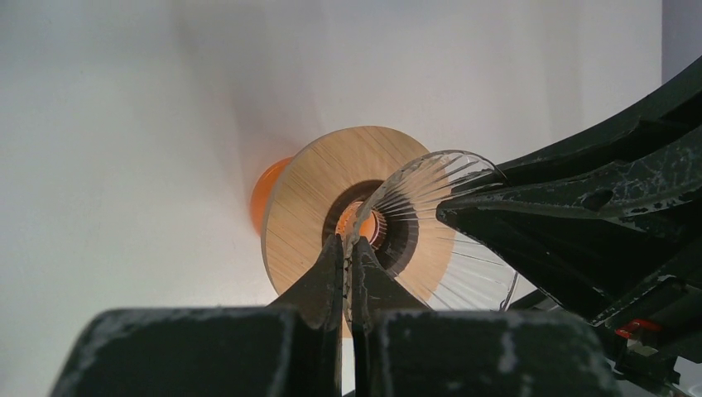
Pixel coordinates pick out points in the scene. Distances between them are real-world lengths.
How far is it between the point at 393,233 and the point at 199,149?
0.176 m

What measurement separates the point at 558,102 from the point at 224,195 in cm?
44.3

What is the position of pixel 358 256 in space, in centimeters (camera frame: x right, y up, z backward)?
(0.2, -1.8, -11.5)

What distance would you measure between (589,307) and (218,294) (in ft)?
0.878

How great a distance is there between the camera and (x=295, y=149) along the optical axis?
12.58 inches

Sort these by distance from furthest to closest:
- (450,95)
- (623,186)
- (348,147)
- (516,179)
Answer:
1. (450,95)
2. (348,147)
3. (516,179)
4. (623,186)

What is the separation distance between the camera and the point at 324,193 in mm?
183

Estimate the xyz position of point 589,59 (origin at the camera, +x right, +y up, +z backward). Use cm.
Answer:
(33.2, 19.8, -49.5)

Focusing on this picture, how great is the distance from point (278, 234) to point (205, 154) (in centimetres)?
14.7

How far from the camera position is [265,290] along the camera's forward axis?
321 millimetres

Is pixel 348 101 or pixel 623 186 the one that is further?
pixel 348 101

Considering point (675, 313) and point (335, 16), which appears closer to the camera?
point (675, 313)

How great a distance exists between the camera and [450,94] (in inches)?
15.43

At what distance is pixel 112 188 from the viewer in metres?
0.260

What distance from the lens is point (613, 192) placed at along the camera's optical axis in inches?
4.21

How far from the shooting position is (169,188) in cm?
27.7

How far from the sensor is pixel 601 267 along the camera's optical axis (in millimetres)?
136
